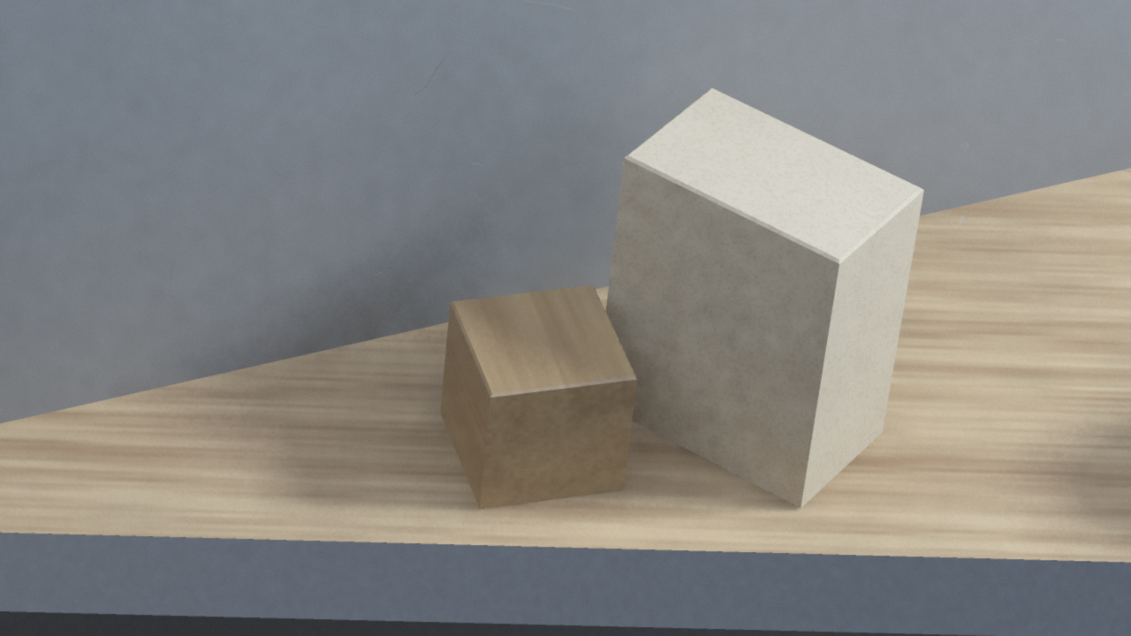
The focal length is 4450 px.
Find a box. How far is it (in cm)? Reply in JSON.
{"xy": [760, 292], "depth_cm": 118.2}
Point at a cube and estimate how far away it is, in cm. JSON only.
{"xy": [537, 396], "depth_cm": 118.2}
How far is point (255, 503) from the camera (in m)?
1.197
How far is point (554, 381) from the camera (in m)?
1.184
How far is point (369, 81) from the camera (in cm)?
119.5
